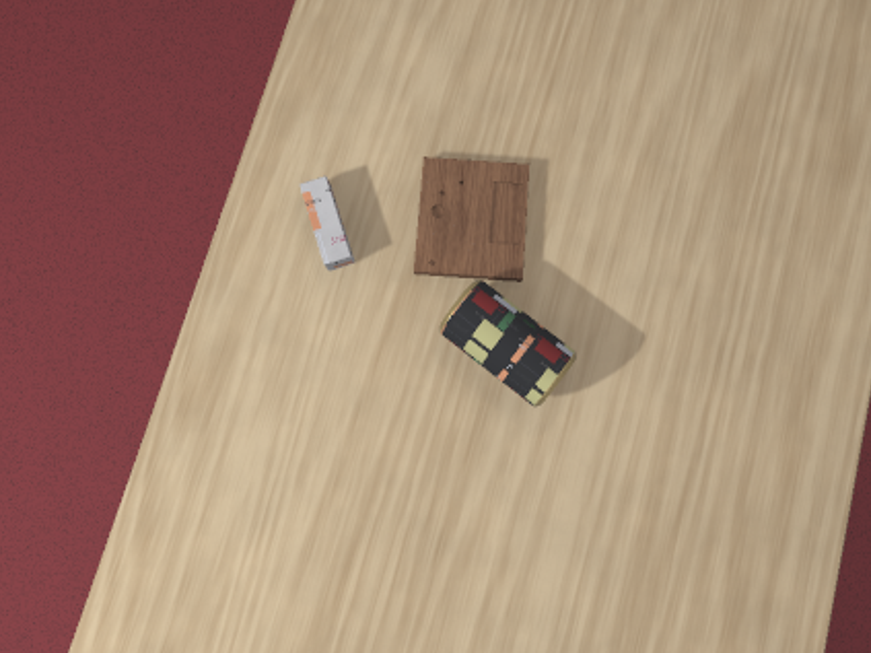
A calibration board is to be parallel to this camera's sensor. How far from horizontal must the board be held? 8 degrees
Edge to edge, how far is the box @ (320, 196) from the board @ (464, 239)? 6.1 cm
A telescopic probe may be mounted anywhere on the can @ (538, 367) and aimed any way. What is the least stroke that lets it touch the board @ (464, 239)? 1.1 cm
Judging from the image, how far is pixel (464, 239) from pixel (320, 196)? 15.0 cm
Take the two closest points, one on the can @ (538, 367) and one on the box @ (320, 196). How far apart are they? 11.3 cm
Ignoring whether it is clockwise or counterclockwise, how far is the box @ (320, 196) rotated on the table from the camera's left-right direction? 72 degrees
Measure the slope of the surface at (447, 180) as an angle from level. 1 degree
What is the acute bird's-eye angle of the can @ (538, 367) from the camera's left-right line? 38 degrees
